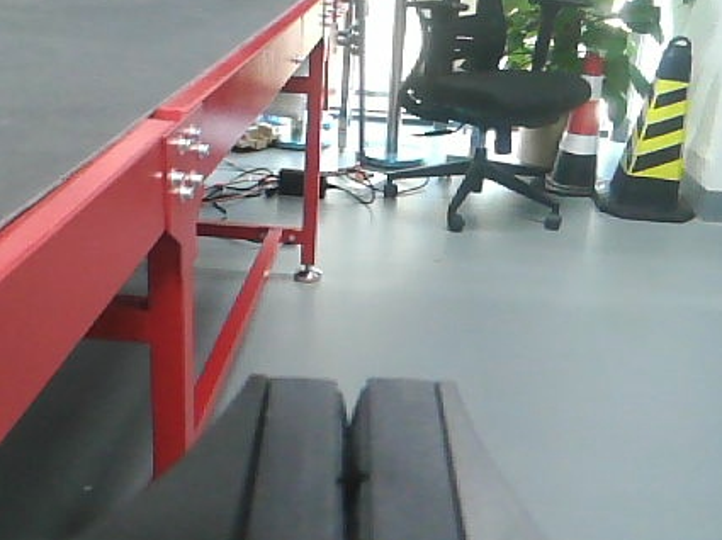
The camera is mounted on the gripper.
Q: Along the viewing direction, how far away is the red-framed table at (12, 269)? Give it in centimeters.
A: That's 49.5 cm.
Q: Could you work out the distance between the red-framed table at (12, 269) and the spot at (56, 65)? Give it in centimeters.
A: Around 62.9 cm.
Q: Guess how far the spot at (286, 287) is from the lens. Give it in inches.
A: 92.3 in or so.
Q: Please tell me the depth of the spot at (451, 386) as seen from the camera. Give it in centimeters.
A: Maybe 12.0 cm.
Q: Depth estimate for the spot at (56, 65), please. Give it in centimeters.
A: About 104.1 cm from the camera.
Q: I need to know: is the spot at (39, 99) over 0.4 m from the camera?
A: yep
